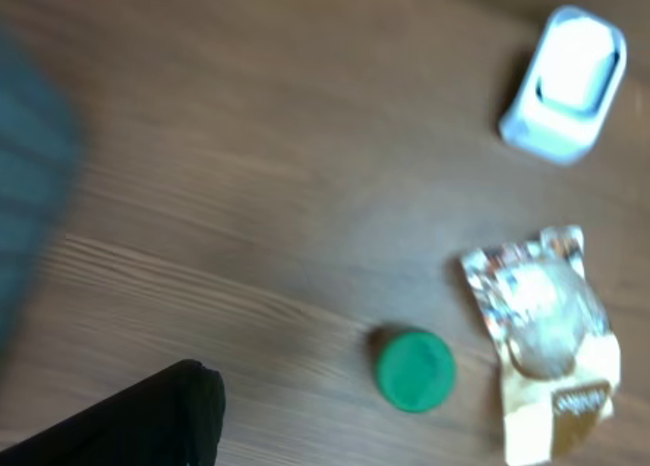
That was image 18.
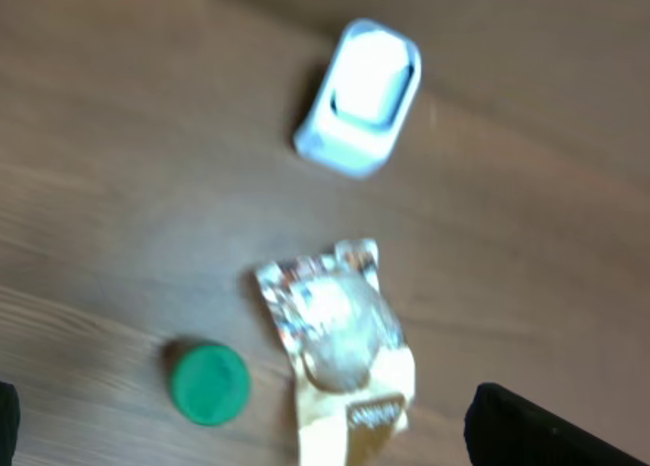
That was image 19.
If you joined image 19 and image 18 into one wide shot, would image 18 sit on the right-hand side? no
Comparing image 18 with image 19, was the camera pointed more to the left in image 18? yes
